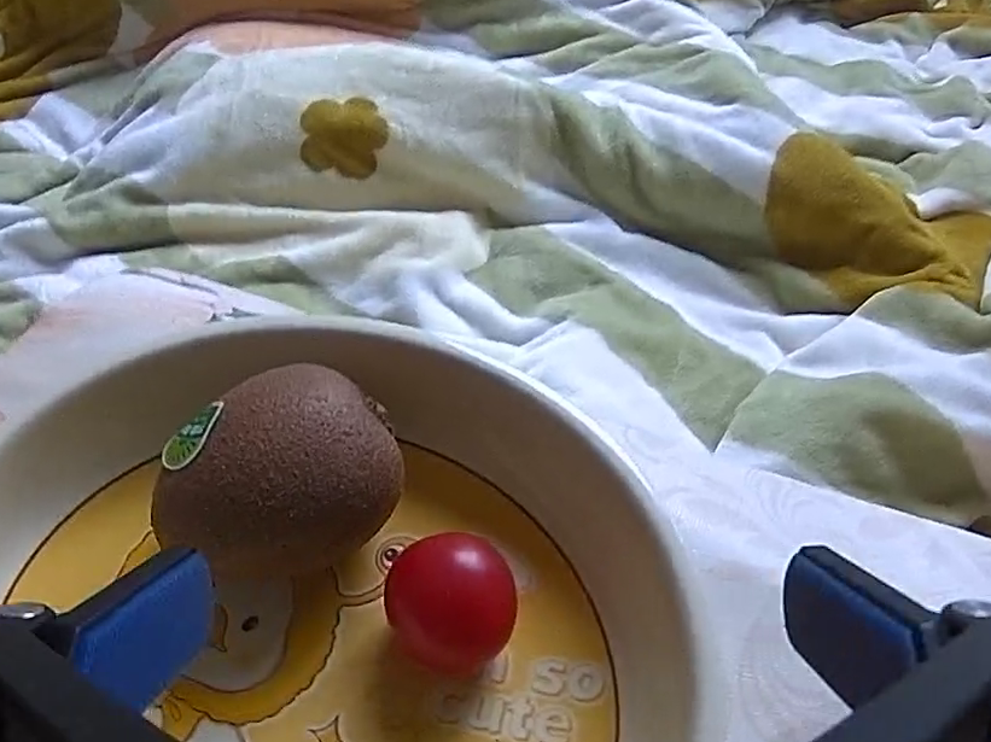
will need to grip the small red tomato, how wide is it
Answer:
0.029 metres
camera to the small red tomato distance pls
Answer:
0.190 metres
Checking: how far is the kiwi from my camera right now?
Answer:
0.194 metres
